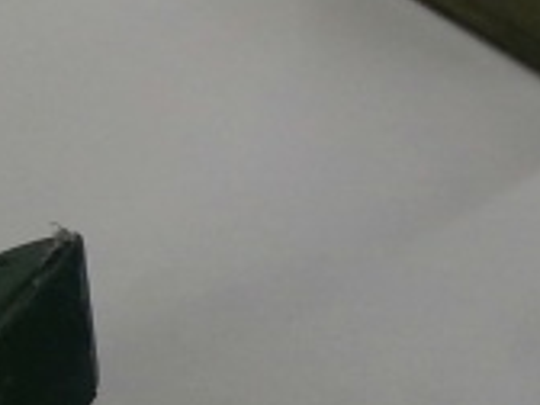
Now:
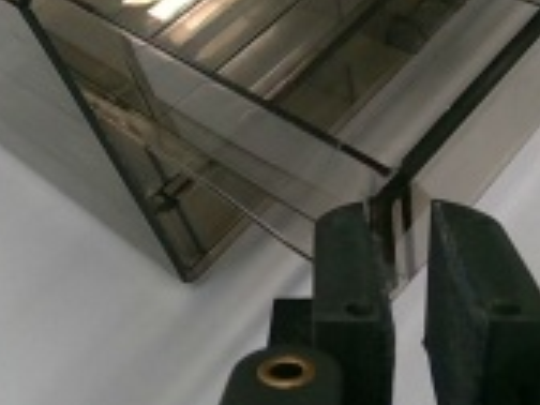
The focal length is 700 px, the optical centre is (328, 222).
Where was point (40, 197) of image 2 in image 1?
[406, 14]
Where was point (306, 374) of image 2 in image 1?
on the gripper
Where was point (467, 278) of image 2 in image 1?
on the gripper
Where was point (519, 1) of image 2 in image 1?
out of view
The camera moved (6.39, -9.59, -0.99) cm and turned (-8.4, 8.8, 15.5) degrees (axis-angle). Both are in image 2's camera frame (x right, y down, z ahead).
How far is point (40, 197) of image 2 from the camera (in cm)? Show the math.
Match in image 1: (406, 14)
Lens distortion: small
With the camera's turn undone = (406, 14) rotated by (8.4, -8.8, -15.5) degrees = (224, -102)
Shift in y = -102 - 197 = -299 px
Pixels from centre = -102 - 222 = -324 px
Depth = (focal length · move down - pixels from centre · move ahead) / shift = (700 · (-9.59) - (-324) · (-0.99)) / (-299) = (-6713 - 320.76) / (-299) = -7033.76 / (-299) = 23.5 cm
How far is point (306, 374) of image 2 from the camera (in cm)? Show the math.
Match in image 1: it moves with the camera, so can't triangulate
Estimated depth ≈ 6.9 cm
